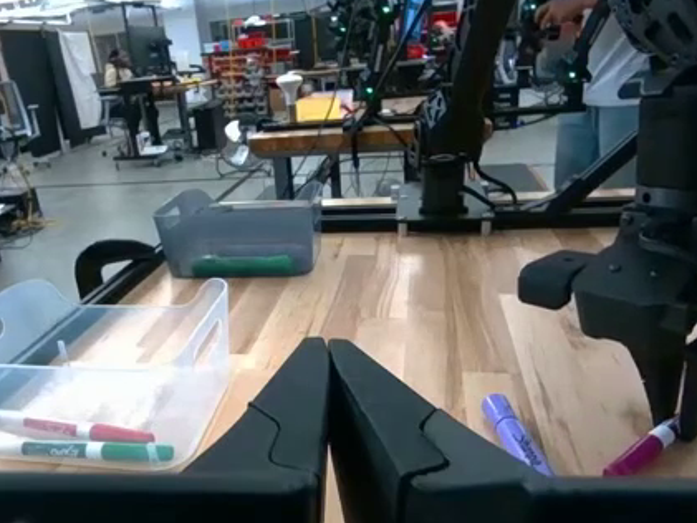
How far do you reckon the surface at 0,254 is from the surface at 37,240?
Answer:
0.24 m
Where along the depth axis is the surface at 0,254, counting from the camera?
Answer:
3.16 m
Give me the range from the camera to the surface at 116,457.
Answer:
0.33 m
What's the depth of the surface at 37,240 in this frame?
Answer:
3.32 m
How far is the surface at 116,457 away from the surface at 292,128?
Answer:
1.59 m
The surface at 50,225 is how far from the camera?
Answer:
3.60 m
